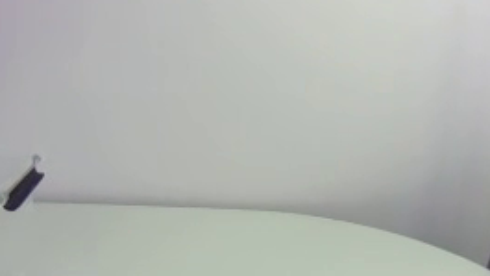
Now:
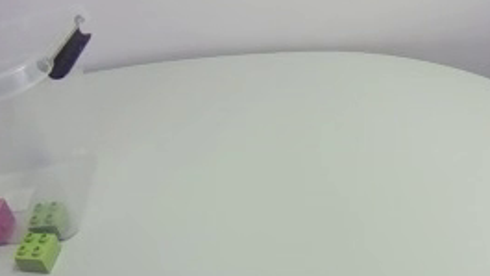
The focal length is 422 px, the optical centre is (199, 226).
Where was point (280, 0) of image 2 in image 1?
[219, 159]
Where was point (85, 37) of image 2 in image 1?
[39, 176]
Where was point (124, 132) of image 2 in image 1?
[61, 264]
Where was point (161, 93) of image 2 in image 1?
[100, 233]
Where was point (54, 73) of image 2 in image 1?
[8, 205]
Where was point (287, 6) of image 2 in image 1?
[225, 164]
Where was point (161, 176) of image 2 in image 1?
out of view
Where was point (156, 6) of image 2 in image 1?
[108, 151]
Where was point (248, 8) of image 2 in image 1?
[190, 163]
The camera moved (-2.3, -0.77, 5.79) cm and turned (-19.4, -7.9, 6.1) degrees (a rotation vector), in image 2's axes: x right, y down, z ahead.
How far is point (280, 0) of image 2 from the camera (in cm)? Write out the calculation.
Same point in image 1: (219, 159)
Lens distortion: too large to triangulate
Depth by eye ~ 60.1 cm
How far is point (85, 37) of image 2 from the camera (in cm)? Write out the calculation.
Same point in image 1: (39, 176)
Lens distortion: too large to triangulate
Depth by eye ~ 35.1 cm
